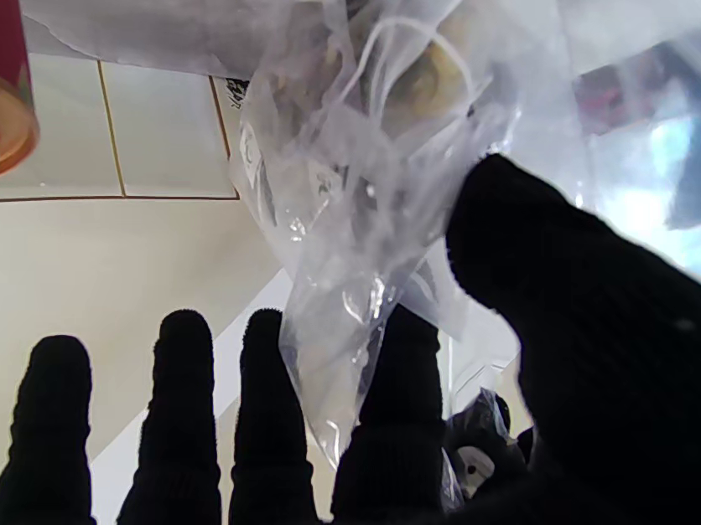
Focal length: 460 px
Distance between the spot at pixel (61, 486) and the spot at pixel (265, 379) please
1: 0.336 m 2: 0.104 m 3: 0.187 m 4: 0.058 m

4

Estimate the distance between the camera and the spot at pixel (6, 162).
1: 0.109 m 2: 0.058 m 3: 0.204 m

1

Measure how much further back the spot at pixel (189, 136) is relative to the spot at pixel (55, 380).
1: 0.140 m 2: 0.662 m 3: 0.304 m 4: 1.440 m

3

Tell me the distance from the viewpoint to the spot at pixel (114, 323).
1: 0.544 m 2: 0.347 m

2

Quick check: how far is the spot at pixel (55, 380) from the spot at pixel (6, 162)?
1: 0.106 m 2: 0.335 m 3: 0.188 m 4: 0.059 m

4

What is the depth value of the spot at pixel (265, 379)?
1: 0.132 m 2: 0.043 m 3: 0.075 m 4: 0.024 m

1

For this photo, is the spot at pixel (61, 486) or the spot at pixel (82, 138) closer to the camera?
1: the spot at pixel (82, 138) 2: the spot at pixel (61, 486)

2

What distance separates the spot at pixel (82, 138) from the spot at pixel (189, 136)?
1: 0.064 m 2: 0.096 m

2

